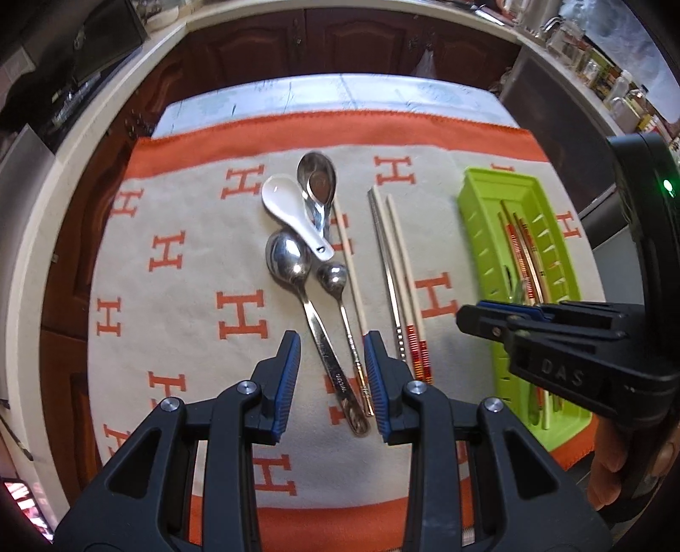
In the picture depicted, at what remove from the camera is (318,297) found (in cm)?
22.6

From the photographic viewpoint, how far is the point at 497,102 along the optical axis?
378 millimetres

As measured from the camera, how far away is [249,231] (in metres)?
0.248

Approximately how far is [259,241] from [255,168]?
0.319 feet

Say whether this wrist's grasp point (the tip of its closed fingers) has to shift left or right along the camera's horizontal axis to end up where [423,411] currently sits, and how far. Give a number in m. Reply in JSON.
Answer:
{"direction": "right", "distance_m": 0.027}

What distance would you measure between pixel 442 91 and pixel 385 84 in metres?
0.109

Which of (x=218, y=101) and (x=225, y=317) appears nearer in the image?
(x=225, y=317)

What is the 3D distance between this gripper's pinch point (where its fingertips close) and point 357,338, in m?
0.088

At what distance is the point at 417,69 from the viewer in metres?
0.657

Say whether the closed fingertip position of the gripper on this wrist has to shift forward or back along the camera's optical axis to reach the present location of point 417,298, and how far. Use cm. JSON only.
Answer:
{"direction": "forward", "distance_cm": 9.3}

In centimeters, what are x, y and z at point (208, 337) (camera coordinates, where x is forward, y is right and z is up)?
(21.0, -11.2, -6.3)

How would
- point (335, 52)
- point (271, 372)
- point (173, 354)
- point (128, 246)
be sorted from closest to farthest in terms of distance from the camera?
1. point (271, 372)
2. point (173, 354)
3. point (128, 246)
4. point (335, 52)

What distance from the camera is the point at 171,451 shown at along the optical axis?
0.046 meters

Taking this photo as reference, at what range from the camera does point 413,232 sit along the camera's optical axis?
250 millimetres

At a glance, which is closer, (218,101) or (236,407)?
(236,407)

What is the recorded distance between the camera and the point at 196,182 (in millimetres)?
271

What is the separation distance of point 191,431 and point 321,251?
166 millimetres

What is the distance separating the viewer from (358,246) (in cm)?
24.3

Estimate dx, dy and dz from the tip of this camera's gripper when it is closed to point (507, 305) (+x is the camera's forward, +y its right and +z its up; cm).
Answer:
(1.6, 11.7, 0.9)

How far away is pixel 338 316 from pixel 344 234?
7.6cm

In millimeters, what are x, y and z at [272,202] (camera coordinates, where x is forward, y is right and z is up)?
(251, -61, 65)

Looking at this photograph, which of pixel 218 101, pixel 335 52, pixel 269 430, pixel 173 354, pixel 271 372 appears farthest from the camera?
pixel 335 52

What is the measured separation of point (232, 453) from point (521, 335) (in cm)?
14.0

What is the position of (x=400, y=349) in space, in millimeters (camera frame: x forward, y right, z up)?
(209, 56, -69)

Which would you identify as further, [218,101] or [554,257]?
[218,101]

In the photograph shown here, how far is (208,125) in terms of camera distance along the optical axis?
320 mm

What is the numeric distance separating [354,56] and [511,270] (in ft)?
2.562
